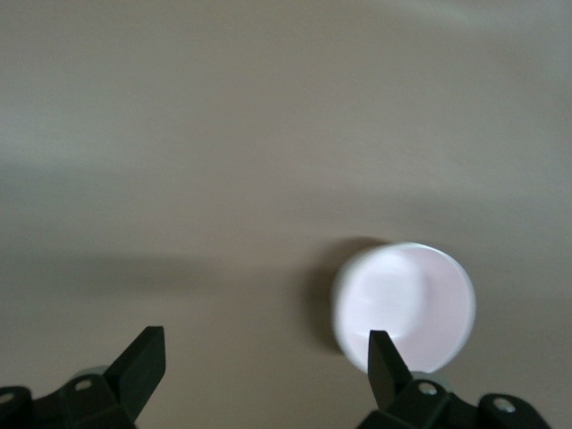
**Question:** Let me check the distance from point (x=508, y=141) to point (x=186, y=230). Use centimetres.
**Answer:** 31.6 centimetres

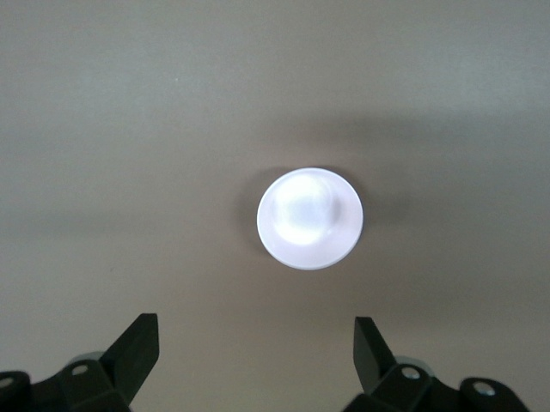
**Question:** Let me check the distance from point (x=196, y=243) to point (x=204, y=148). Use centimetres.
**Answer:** 11.9 centimetres

